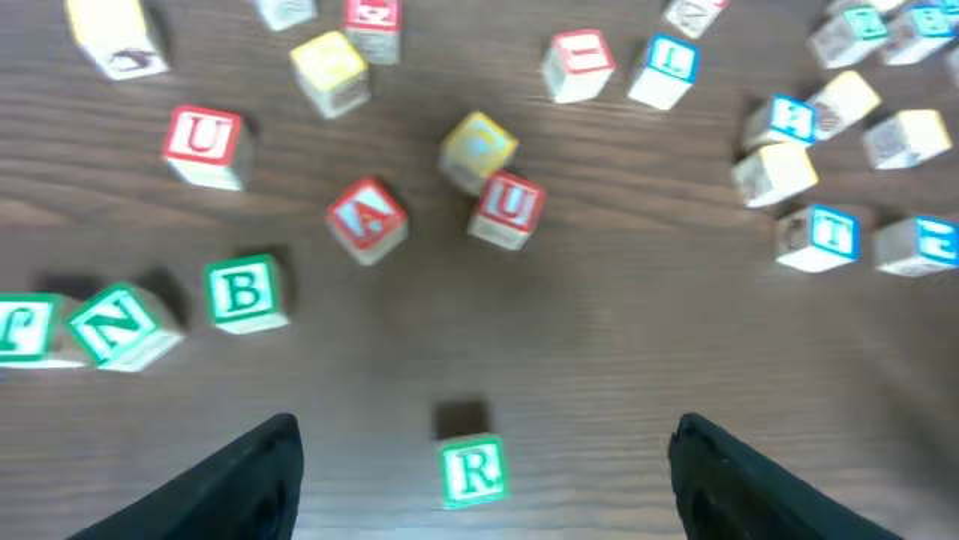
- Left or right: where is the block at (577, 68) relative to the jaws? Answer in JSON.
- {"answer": "right"}
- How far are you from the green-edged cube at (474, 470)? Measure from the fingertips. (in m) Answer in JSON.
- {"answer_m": 0.143}
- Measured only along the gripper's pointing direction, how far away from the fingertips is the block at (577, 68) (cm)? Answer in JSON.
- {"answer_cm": 25.1}
